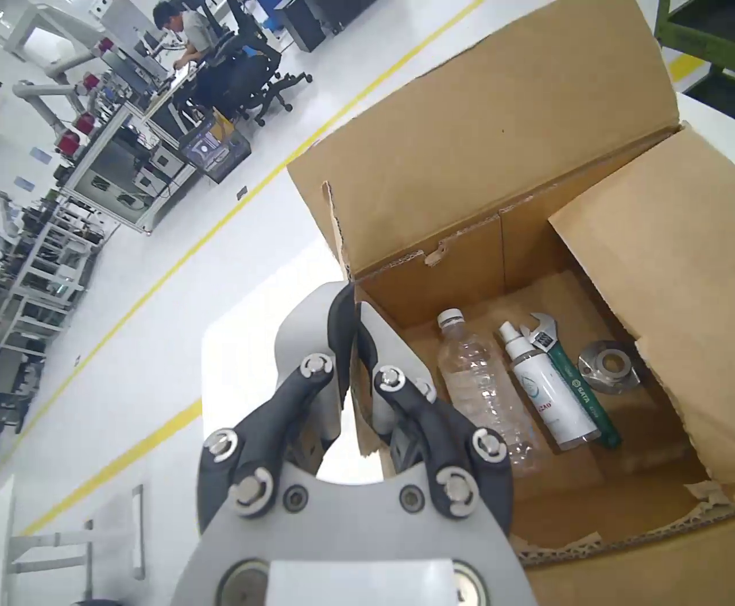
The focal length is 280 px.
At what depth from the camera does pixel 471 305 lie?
0.345m

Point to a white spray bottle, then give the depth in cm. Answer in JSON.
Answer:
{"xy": [545, 395], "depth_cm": 25.3}

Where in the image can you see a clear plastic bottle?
(481, 395)

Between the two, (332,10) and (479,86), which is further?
(332,10)

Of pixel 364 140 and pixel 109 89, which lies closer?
pixel 364 140

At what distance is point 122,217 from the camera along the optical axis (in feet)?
9.265

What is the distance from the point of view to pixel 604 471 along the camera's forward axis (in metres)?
0.233

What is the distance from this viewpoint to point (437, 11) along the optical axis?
1.876 meters

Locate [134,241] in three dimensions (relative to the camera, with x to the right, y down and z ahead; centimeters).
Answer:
(-272.7, -77.6, 323.1)

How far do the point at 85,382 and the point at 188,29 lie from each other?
11.445ft

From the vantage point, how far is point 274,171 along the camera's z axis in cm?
210.1

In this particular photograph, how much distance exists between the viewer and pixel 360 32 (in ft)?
7.720

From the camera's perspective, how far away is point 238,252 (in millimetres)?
1922

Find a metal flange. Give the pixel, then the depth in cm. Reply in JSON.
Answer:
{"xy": [608, 365], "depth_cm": 25.3}

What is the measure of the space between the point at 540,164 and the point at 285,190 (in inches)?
77.39

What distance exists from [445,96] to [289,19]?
3.620m

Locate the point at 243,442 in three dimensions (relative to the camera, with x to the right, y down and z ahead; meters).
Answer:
(-0.031, 0.037, 0.074)

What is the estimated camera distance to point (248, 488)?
61 millimetres

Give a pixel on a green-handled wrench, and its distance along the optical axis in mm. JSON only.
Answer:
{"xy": [575, 383], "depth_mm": 254}

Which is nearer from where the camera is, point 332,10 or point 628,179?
point 628,179

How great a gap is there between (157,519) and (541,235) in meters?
2.038
